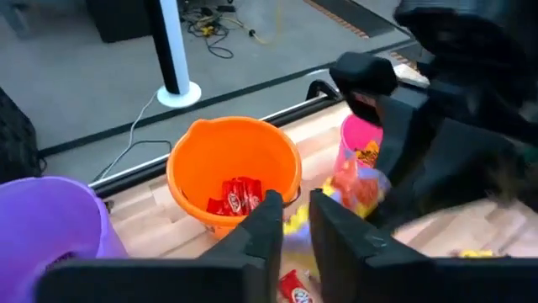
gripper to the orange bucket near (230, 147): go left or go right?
Left, as far as I can tell.

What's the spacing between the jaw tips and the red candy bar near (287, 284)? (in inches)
Distance is 12.1 inches.

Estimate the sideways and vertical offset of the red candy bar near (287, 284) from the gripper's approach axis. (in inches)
The in-plane displacement from the gripper axis to the red candy bar near (287, 284) amounts to 0.4 inches right and 9.4 inches down.

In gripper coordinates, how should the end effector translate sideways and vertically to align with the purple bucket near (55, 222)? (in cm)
To line the gripper up with the purple bucket near (55, 222) in its own frame, it should move 29.0 centimetres left and 14.6 centimetres down.

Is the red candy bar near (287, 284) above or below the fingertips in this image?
In the image, the red candy bar near (287, 284) is below the fingertips.

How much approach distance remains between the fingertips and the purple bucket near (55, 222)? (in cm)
The purple bucket near (55, 222) is 19.9 centimetres ahead.

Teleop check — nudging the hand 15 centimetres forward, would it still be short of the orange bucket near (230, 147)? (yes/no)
Yes

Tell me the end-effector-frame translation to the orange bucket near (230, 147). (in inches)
The gripper should go 2.9 inches left, 3.1 inches down and 11.8 inches forward.

